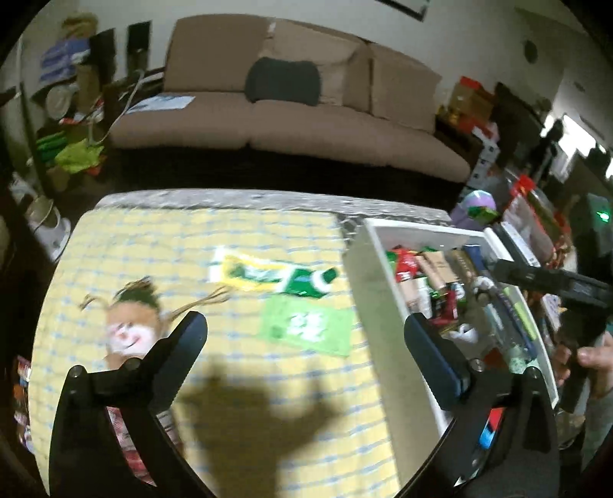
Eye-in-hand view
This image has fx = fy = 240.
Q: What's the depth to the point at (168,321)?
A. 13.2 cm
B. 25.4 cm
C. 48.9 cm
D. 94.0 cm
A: B
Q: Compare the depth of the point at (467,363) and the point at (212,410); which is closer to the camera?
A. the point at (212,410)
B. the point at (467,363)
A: B
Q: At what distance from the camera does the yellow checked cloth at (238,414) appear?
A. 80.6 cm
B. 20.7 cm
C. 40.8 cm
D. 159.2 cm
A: B
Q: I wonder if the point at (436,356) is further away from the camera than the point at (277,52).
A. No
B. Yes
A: A
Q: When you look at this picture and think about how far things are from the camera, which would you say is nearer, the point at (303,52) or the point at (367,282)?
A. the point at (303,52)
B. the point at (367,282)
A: B
